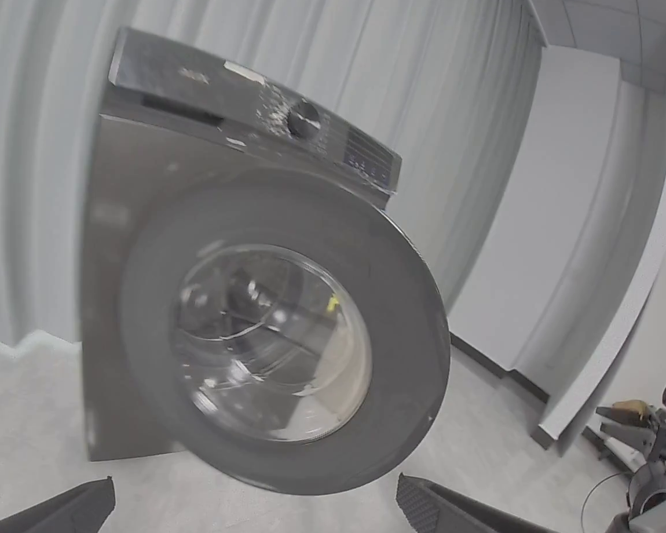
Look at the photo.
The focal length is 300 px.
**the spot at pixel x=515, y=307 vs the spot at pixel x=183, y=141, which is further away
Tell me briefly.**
The spot at pixel x=515, y=307, by depth.

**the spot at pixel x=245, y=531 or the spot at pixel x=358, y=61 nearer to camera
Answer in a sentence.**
That's the spot at pixel x=245, y=531.

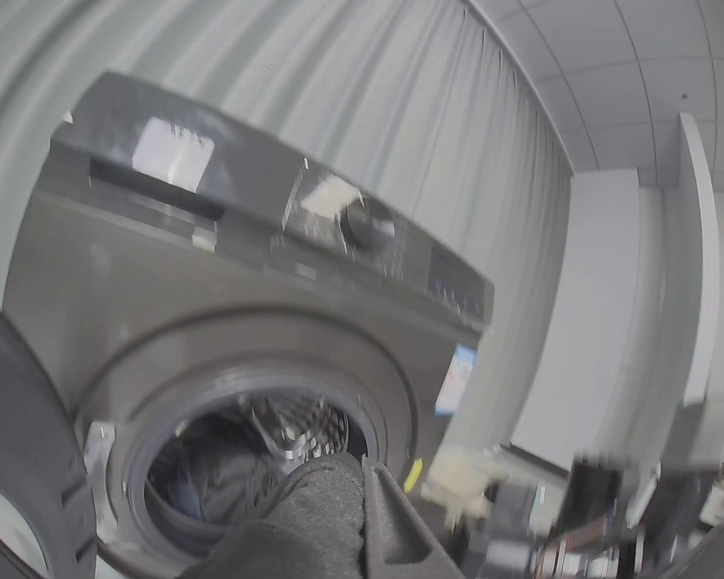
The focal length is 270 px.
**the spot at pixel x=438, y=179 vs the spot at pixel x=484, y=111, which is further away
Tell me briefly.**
The spot at pixel x=484, y=111, by depth.

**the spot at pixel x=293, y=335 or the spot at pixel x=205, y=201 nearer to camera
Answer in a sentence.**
That's the spot at pixel x=205, y=201.

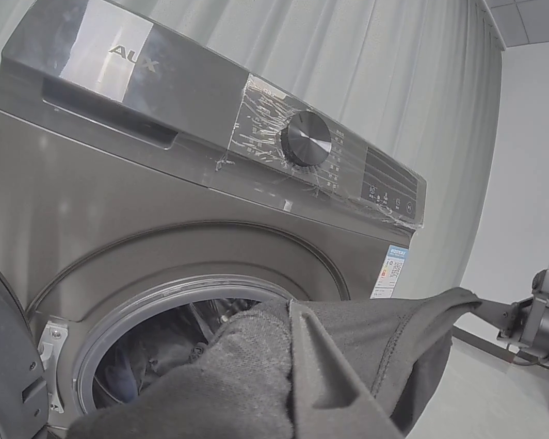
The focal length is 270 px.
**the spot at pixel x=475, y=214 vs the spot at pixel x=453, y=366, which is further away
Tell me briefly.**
The spot at pixel x=475, y=214, by depth.

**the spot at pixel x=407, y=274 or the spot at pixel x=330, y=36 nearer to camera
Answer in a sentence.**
That's the spot at pixel x=330, y=36.

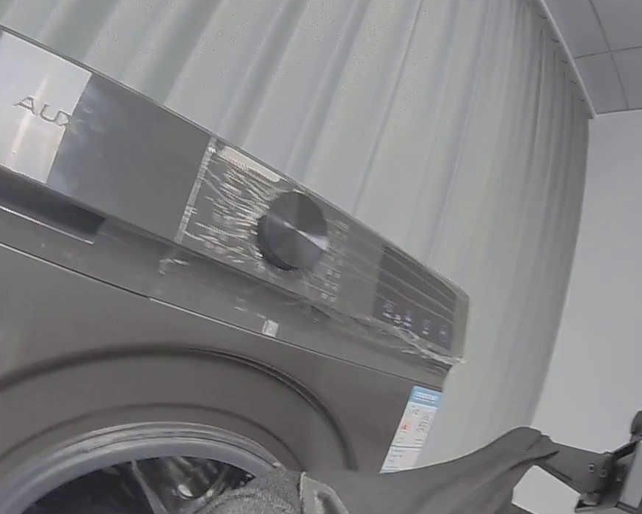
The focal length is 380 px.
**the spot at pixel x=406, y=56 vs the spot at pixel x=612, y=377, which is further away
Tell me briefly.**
The spot at pixel x=612, y=377, by depth.

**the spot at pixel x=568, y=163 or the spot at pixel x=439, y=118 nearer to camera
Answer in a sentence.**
That's the spot at pixel x=439, y=118.

